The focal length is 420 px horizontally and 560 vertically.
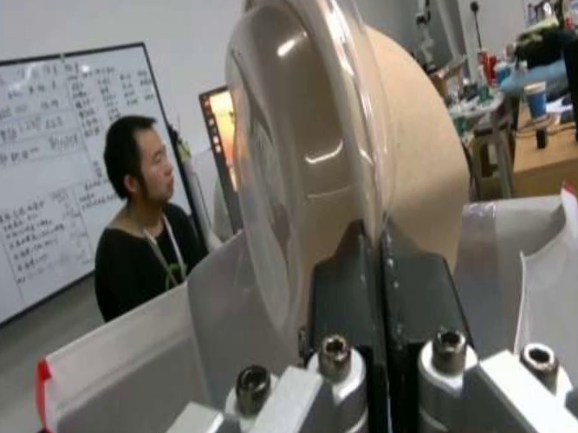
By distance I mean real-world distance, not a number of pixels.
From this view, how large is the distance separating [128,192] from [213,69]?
6.375 feet

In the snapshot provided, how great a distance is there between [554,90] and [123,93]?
2512 millimetres

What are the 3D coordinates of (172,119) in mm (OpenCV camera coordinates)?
(-816, -518, 3093)

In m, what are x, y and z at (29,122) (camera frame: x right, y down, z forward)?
(-1.337, -0.366, 2.332)

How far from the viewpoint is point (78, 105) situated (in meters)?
2.533

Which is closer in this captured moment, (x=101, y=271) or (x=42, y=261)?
(x=101, y=271)

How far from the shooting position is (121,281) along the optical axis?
1.655 metres

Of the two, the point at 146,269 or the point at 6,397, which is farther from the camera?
the point at 6,397

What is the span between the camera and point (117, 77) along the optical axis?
2.744 meters

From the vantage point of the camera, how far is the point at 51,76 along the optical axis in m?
2.445

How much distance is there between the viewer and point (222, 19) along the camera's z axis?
3.548 metres

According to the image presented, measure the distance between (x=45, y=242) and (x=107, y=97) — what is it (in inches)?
29.60

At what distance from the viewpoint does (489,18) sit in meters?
5.260

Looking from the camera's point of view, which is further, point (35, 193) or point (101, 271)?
point (35, 193)

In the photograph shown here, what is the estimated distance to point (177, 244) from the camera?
1856 millimetres

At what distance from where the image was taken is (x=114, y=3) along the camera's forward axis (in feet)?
9.374

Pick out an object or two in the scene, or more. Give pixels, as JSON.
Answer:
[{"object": "clear lid", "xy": [301, 143]}, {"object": "dish", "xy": [406, 161]}]

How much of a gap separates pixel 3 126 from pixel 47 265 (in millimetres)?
555
